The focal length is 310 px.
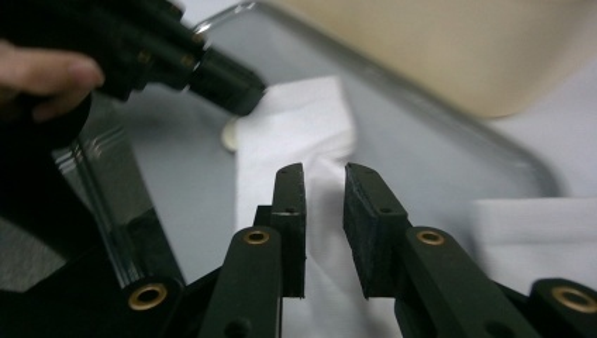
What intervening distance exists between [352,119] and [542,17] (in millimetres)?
94

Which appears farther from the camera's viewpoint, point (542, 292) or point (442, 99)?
point (442, 99)

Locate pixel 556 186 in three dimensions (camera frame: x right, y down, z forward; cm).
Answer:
(12.1, 0.8, 14.1)

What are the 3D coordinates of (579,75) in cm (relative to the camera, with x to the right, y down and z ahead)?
(16.5, -5.5, 17.8)

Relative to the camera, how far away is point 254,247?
67 millimetres

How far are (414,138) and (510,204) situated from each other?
2.30 inches

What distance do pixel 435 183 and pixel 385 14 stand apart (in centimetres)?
11.6

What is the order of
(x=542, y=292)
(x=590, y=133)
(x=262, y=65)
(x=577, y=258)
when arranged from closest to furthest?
(x=542, y=292) → (x=577, y=258) → (x=590, y=133) → (x=262, y=65)

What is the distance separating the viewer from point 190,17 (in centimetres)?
28.7

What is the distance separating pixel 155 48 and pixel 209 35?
13.9 centimetres

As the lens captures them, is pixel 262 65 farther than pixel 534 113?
Yes

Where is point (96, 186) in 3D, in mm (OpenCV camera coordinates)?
(-121, 11, 183)

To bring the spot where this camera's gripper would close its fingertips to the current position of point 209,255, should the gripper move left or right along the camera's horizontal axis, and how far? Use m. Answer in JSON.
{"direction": "left", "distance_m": 0.052}

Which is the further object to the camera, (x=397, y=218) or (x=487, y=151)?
(x=487, y=151)

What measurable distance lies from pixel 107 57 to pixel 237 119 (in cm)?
7.6

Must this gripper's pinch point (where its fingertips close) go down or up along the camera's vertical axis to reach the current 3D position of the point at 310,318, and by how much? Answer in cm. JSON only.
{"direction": "down", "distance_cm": 5.6}

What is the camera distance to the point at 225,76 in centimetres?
16.5

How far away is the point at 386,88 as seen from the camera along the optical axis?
0.196 m

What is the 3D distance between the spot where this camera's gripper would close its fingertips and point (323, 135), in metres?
0.062

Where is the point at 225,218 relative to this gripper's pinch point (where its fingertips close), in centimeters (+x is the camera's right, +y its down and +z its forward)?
(-4.6, 2.0, 4.8)

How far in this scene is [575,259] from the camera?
12.4cm

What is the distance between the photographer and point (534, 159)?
0.151 metres

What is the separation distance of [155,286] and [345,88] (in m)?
0.171

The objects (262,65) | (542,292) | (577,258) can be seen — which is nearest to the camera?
(542,292)

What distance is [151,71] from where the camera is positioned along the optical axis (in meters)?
0.137

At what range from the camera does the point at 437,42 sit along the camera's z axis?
175mm

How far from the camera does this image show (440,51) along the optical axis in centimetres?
17.8
